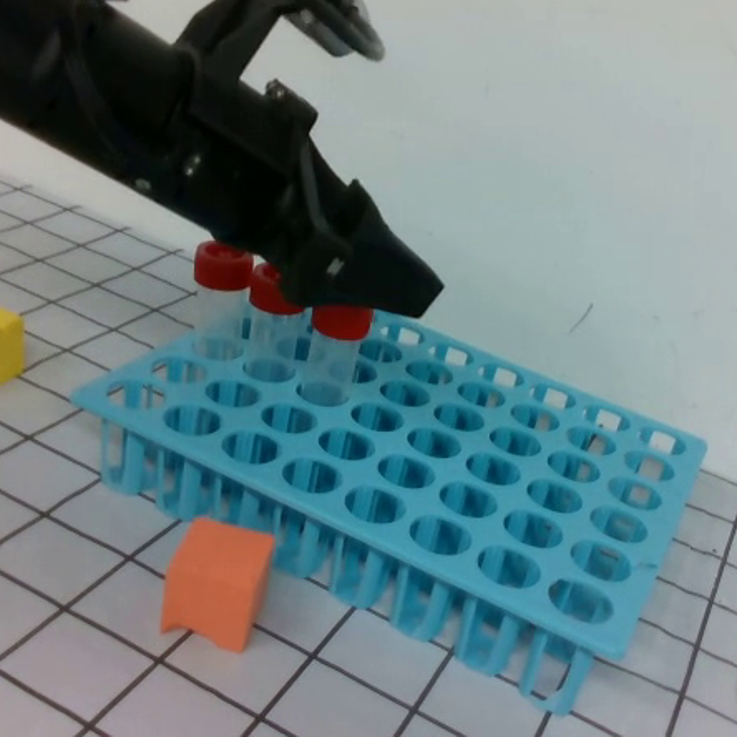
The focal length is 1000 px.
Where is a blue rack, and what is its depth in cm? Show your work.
Position in the image: (473, 487)
Opposite edges: (120, 368), (650, 585)
Size in the image = √((650 − 120)² + (585 − 368)²) = 573 px
True size ≈ 26.5 cm
Depth = focal length × true size / size in the image = 1000 × 26.5 / 573 = 46.2 cm
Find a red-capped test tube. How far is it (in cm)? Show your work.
Position in the image: (341, 326)
Opposite edges: (309, 351), (355, 359)
Size in the image = √((355 − 309)² + (359 − 351)²) = 47 px
True size ≈ 2.2 cm
Depth = focal length × true size / size in the image = 1000 × 2.2 / 47 = 46.8 cm
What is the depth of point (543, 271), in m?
0.634
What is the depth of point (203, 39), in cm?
38.1
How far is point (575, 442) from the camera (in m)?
0.535
